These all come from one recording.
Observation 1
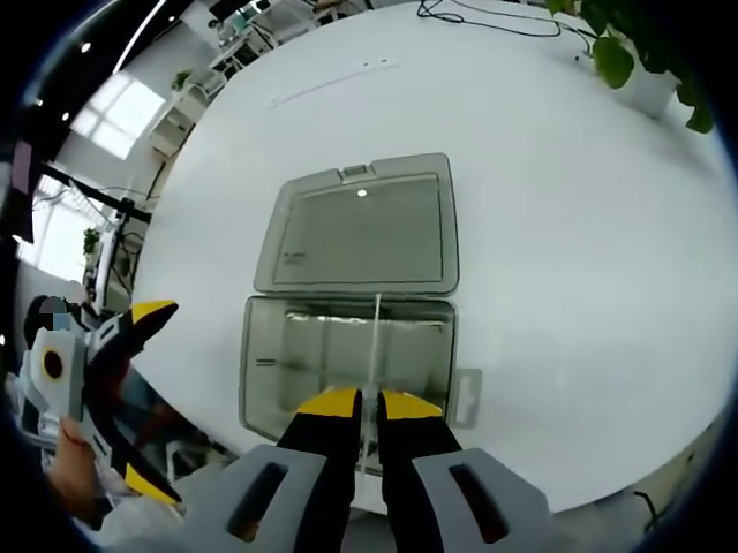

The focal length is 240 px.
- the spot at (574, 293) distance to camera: 0.138 m
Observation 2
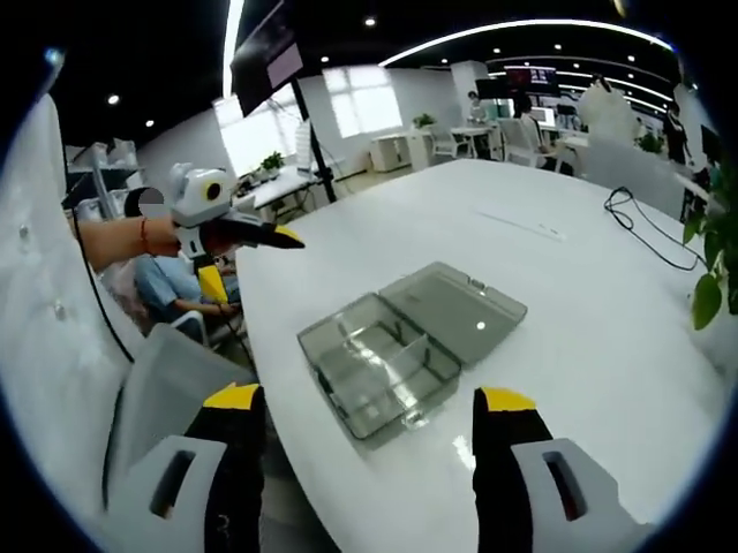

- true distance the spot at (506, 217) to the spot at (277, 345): 0.543 m
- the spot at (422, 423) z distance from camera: 0.204 m
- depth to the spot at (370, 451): 0.192 m
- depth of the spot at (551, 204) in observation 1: 0.157 m
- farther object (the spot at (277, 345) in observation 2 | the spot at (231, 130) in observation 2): the spot at (231, 130) in observation 2
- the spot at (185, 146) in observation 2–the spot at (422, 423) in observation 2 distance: 5.318 m
